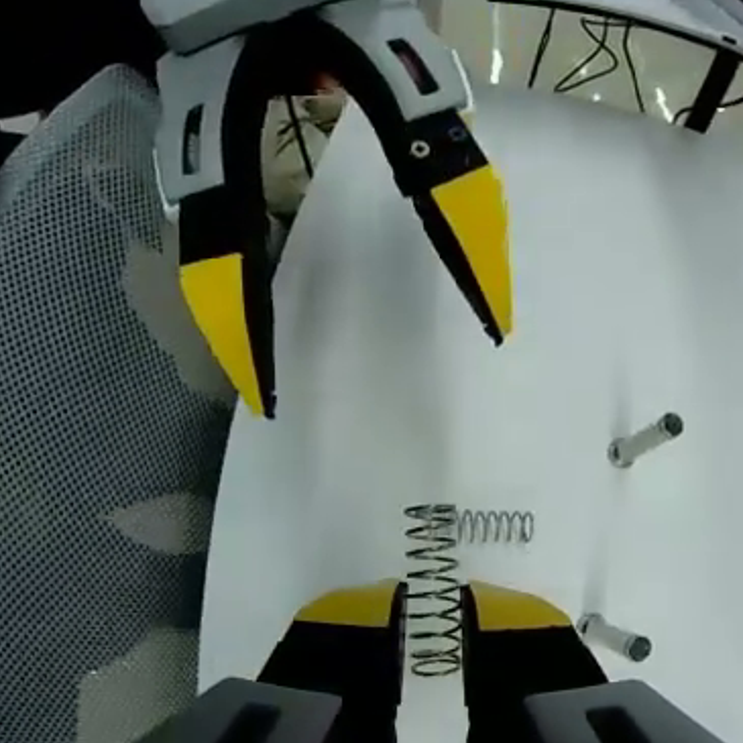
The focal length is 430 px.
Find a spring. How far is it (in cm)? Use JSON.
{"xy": [477, 526], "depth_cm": 21.2}
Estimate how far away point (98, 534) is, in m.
0.178
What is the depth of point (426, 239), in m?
0.275
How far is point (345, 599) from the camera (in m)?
0.098
